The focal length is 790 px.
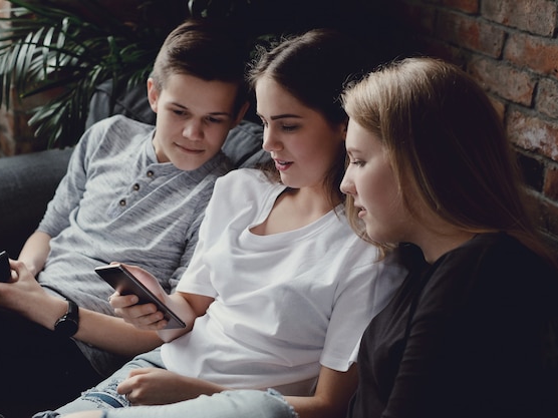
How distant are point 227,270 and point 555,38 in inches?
30.6

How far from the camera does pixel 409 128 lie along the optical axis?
1146 millimetres

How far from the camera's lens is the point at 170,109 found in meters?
1.70

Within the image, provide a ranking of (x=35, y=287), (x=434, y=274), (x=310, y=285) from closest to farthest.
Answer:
(x=434, y=274)
(x=310, y=285)
(x=35, y=287)

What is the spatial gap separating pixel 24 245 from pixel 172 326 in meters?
0.67

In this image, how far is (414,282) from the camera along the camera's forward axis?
1.24 meters

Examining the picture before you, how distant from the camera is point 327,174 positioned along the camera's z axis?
1443 mm

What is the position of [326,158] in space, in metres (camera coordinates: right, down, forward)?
(0.09, -0.09, 1.43)

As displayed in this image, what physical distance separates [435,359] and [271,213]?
0.55 m

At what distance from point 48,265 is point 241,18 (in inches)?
32.9

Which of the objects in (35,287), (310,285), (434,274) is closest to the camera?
(434,274)

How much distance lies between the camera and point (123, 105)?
205 centimetres

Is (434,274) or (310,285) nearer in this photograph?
(434,274)

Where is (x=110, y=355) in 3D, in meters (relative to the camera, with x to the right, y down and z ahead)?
(-0.36, 0.31, 1.67)

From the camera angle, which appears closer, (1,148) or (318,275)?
(318,275)

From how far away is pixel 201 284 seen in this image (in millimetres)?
1531

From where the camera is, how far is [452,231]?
1.18 metres

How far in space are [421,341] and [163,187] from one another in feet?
2.84

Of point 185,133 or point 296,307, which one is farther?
point 185,133

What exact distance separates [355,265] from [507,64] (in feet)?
2.09

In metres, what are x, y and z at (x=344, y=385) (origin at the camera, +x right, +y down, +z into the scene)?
(0.11, 0.29, 1.31)

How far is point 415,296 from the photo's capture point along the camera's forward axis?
1.17 m

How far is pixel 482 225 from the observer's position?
1.15 m
